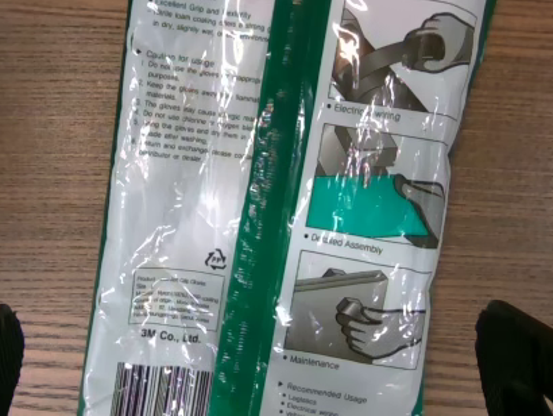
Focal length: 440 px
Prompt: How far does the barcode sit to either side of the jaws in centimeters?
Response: Left: 3.3 centimeters.

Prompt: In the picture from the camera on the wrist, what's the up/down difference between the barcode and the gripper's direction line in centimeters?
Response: Down: 7.4 centimeters.

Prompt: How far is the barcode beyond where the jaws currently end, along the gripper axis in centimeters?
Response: ~4.3 centimeters.

